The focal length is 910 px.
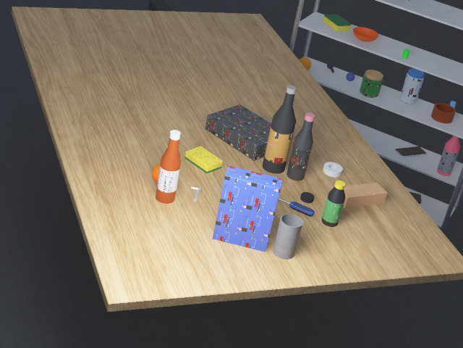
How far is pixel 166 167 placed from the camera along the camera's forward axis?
2.69 meters

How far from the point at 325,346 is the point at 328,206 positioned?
28.52 inches

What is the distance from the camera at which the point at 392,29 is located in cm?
603.8

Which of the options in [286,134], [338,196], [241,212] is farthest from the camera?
[286,134]

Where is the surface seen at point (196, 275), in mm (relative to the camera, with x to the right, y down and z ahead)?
(-96, 277, 2489)

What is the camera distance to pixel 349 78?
4.11 m

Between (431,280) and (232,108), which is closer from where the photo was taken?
(431,280)

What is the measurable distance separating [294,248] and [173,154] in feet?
1.46

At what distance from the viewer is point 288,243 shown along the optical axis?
8.503 feet

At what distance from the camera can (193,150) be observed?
299.6 centimetres

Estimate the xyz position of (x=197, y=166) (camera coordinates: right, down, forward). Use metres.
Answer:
(-0.112, -0.025, 2.963)

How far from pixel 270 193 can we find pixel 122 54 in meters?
1.28

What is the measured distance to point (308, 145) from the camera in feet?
9.62

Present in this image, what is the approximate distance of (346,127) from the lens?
337.6 centimetres

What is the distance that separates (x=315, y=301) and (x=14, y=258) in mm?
1146

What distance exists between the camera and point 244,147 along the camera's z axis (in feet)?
10.08

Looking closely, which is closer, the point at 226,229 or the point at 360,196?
the point at 226,229

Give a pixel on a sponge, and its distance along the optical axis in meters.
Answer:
(203, 159), 2.957 meters
